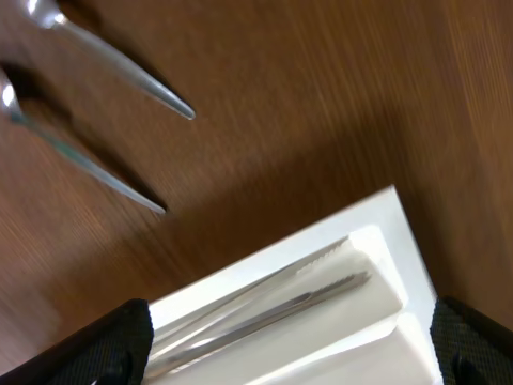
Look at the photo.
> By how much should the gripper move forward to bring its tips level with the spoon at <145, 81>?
16.1 centimeters
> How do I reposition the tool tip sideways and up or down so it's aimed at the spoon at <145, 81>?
left 9.6 centimeters; up 3.9 centimeters
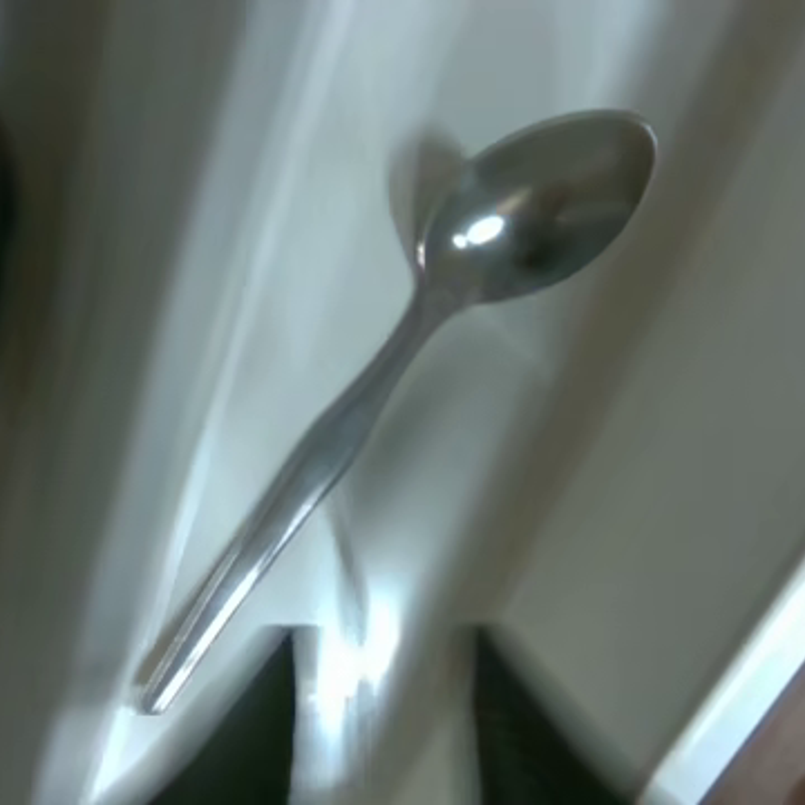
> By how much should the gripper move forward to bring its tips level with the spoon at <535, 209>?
4.8 centimeters
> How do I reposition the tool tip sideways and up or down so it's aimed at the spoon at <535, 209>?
right 2.4 centimeters; up 4.9 centimeters
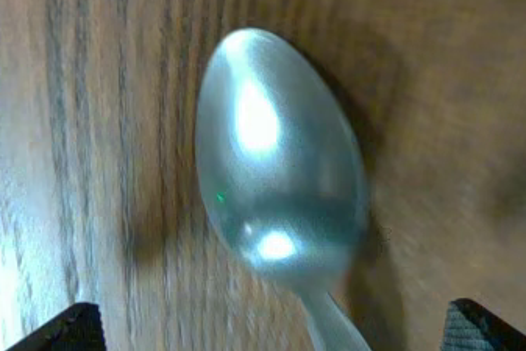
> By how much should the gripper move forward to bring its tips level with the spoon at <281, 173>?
0.7 centimeters
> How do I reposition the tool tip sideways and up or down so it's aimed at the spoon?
right 0.1 centimeters; up 3.0 centimeters
